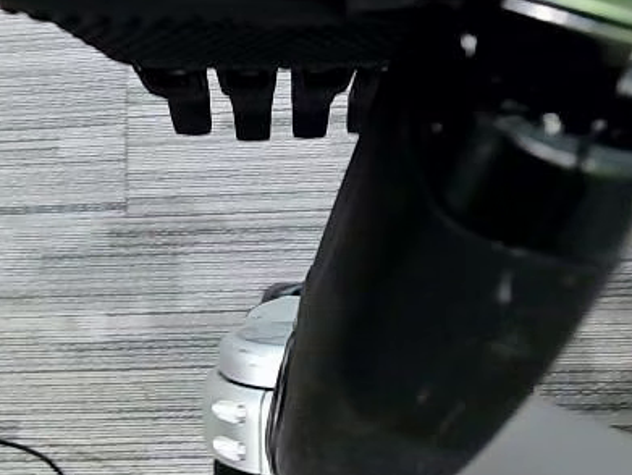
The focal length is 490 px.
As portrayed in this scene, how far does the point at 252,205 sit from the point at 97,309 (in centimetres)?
23.5

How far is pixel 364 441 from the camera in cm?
8.6

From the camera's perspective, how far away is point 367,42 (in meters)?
0.062

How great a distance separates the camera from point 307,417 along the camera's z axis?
0.092 meters

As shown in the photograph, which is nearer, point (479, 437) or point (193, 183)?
point (479, 437)

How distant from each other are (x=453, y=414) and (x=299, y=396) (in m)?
0.031

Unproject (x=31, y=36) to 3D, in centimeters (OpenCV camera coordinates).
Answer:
(-39.2, -27.7, 64.1)

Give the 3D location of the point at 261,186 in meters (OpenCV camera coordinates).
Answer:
(-0.070, -0.065, 0.624)

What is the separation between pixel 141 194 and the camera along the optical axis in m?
0.621

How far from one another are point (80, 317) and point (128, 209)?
14.8 cm

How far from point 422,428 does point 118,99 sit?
2.164 feet

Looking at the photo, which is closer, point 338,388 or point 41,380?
point 338,388

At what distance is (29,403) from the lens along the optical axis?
60.1cm

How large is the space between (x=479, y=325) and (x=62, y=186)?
667mm

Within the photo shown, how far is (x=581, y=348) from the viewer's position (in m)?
0.618

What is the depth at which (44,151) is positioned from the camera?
2.051 feet

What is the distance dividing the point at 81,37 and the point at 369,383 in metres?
0.063

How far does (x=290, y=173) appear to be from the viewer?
62.6cm

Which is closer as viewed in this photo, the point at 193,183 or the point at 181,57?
the point at 181,57

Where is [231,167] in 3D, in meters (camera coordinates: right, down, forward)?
(-0.108, -0.091, 0.627)

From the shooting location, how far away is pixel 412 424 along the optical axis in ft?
0.246
